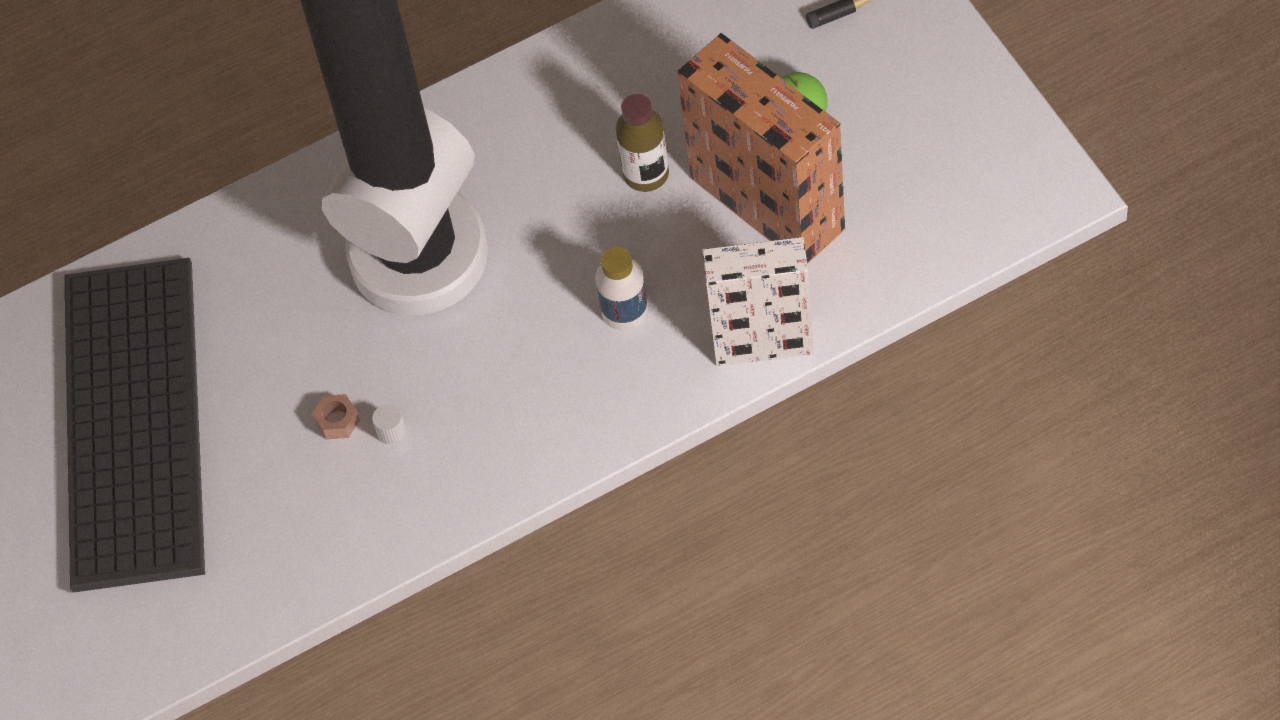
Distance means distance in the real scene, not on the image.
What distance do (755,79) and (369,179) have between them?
385 millimetres

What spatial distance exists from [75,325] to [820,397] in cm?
105.5

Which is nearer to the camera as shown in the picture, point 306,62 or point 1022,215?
point 1022,215

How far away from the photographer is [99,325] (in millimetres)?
3104

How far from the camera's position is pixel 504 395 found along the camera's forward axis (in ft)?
9.987

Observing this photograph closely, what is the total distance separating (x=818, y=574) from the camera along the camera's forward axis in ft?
12.076

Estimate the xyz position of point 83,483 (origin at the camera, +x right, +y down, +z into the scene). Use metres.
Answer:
(-0.546, 0.121, 3.015)

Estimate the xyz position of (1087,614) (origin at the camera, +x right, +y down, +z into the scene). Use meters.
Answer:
(0.528, 0.300, 3.626)

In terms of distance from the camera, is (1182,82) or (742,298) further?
(1182,82)

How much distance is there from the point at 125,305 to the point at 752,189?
64.6cm

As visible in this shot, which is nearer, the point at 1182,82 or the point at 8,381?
the point at 8,381

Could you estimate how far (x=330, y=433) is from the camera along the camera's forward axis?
9.925ft

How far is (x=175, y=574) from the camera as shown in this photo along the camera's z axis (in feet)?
9.723

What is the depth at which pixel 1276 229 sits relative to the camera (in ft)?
12.681

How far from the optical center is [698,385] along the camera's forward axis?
3.031m

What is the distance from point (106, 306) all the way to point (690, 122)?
62.1 cm

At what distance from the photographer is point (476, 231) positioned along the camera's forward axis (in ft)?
10.173
